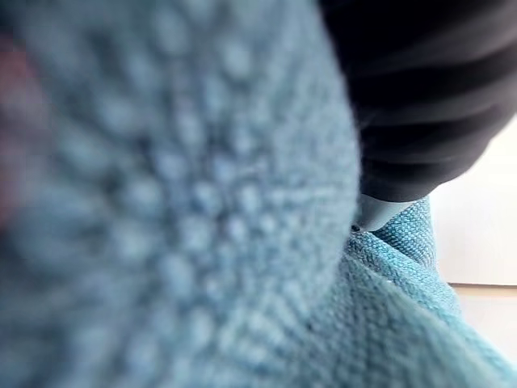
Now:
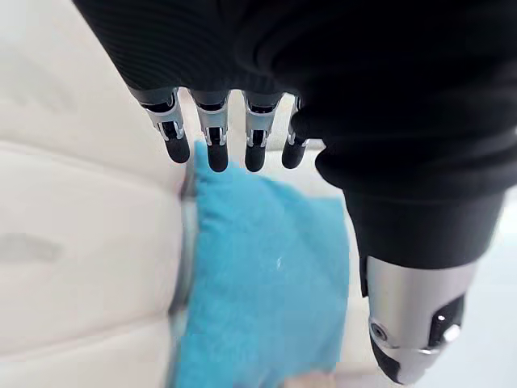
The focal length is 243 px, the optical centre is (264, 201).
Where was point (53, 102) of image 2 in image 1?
out of view
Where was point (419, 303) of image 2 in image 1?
moved
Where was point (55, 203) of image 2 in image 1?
out of view
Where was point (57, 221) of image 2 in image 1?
out of view
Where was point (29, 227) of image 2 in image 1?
out of view
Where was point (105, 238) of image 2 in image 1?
out of view
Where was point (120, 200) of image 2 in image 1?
out of view
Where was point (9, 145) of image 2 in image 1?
out of view
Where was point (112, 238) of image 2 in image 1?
out of view
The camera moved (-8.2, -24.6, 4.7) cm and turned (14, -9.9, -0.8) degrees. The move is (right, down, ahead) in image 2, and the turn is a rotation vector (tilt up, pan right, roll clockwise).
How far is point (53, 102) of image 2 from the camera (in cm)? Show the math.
Match in image 1: out of view, so can't triangulate
Depth ≈ 25.9 cm
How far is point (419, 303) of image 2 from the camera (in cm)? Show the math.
Match in image 1: it moved, so can't triangulate
Depth ≈ 8.6 cm
